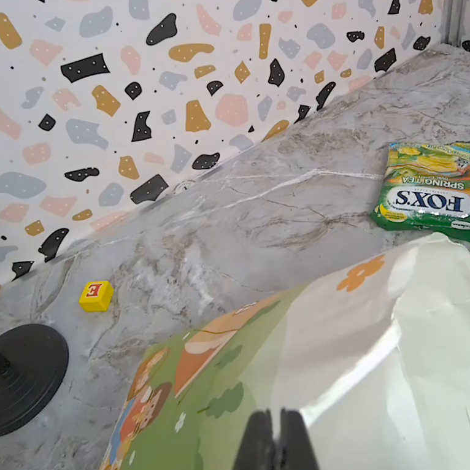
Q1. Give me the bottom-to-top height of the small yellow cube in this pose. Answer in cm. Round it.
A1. 2cm

